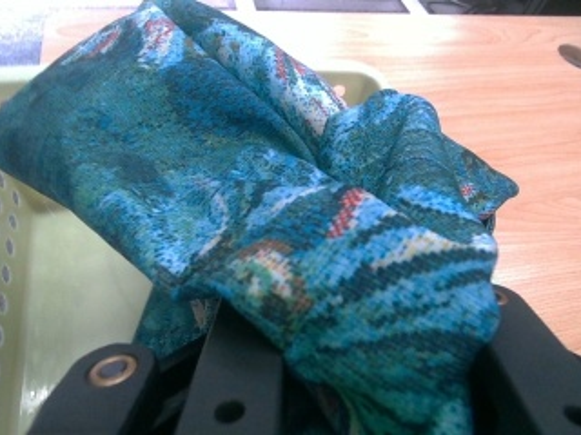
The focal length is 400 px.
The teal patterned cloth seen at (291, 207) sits 7.1 centimeters from the camera.
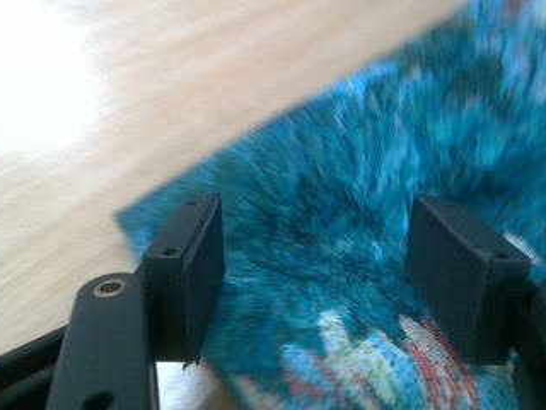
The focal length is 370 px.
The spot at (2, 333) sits 11.1 centimeters from the camera.
